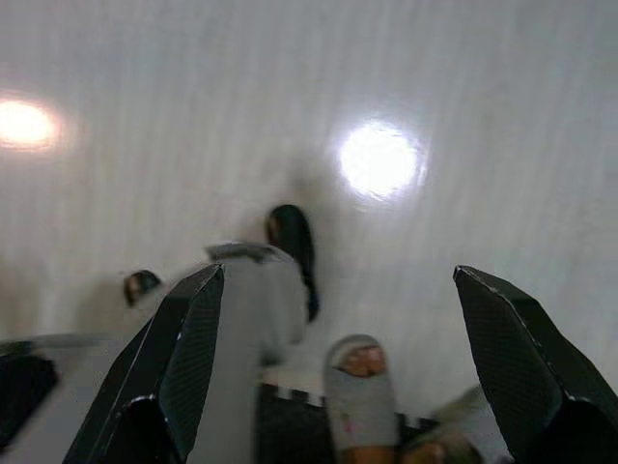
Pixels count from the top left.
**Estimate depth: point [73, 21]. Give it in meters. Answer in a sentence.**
Judging by eye, point [73, 21] is 0.634m from the camera.

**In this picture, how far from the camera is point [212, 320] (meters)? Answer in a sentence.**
The range from the camera to point [212, 320] is 0.100m.

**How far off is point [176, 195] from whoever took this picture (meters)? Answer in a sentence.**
From the lens, point [176, 195] is about 0.668m away.

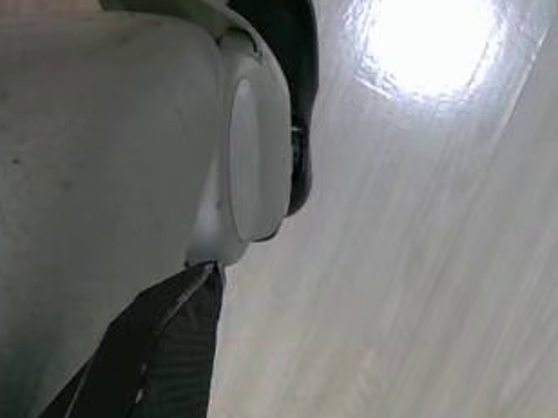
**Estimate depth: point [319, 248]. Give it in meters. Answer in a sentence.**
Judging by eye, point [319, 248] is 0.613m from the camera.

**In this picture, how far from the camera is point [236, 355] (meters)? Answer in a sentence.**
The range from the camera to point [236, 355] is 0.663m.

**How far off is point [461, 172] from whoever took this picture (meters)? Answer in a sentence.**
From the lens, point [461, 172] is about 0.581m away.

